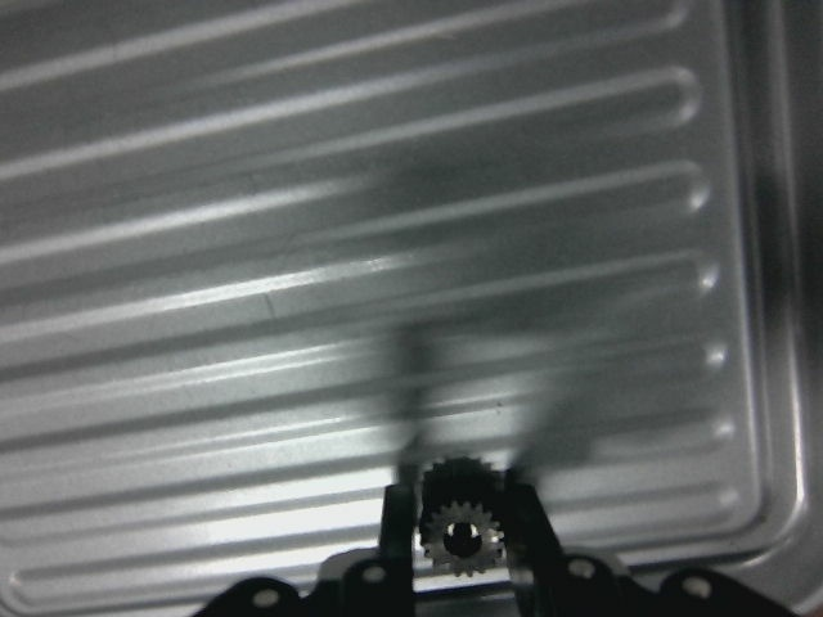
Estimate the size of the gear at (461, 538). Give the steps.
Actual size ≈ 1.6 cm
Opposite edges: (426, 535), (501, 542)
Size in pixels = √((501 - 426)² + (542 - 535)²) = 75 px
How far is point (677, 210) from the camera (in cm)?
13.8
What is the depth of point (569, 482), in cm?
15.6
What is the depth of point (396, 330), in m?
0.150
